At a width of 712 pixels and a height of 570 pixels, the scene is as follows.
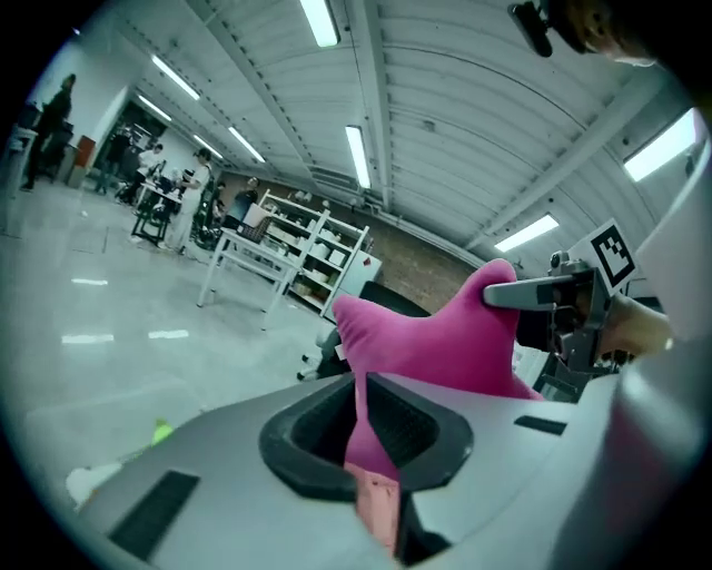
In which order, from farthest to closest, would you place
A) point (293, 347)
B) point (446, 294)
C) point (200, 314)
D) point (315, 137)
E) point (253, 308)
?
point (446, 294) → point (315, 137) → point (253, 308) → point (293, 347) → point (200, 314)

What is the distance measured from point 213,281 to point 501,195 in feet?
13.443

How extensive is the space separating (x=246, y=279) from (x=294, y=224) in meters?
1.615

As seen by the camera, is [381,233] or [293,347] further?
[381,233]

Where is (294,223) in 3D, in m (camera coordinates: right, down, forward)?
(-1.426, -1.521, 3.527)

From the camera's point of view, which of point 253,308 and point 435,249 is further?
point 435,249

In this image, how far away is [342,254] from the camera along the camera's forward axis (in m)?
3.260

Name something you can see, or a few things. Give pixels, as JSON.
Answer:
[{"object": "pillow", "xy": [439, 333]}]

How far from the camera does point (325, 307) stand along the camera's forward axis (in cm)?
324.8

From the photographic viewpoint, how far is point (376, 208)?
3420 mm

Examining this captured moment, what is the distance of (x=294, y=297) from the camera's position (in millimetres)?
3503

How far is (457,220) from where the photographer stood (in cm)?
274.1

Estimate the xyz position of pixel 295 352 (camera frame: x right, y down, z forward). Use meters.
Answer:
(-0.642, 0.646, 1.631)

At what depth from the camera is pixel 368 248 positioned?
11.990 feet

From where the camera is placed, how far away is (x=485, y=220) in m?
2.286

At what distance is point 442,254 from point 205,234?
5286 mm

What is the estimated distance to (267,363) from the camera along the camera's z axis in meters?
1.238

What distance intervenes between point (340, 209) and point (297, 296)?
7.719 ft
